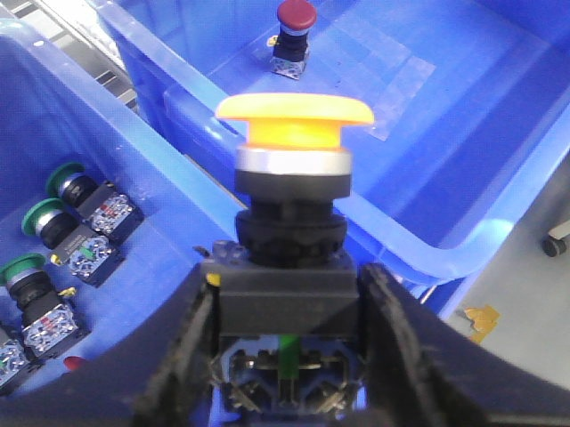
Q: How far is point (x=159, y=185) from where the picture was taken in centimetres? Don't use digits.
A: twenty-seven centimetres
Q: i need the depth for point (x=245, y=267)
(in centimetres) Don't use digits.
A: ten centimetres
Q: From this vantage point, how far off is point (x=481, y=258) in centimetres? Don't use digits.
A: twenty-two centimetres
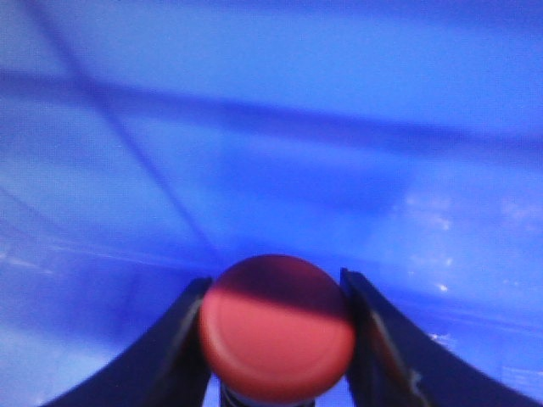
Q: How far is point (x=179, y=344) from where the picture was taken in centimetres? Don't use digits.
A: eight centimetres
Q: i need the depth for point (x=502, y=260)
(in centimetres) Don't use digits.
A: eleven centimetres
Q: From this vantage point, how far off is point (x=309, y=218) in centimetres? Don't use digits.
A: eleven centimetres
